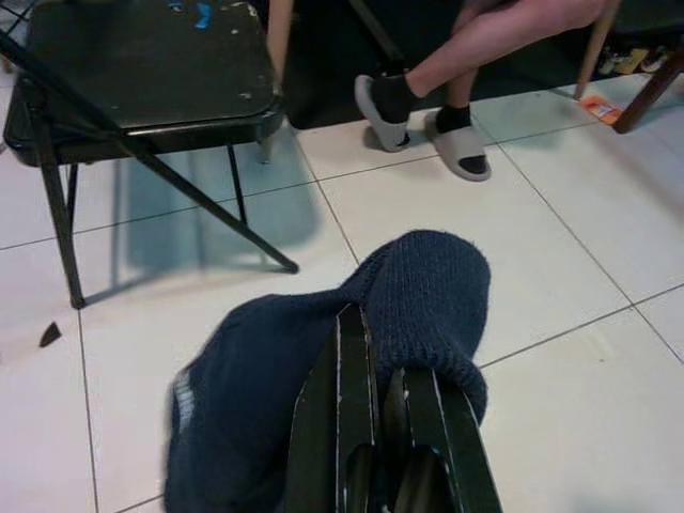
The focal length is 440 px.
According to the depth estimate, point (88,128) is 53 cm from the camera.
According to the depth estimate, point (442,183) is 111 cm from the camera.
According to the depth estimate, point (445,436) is 7 cm from the camera.
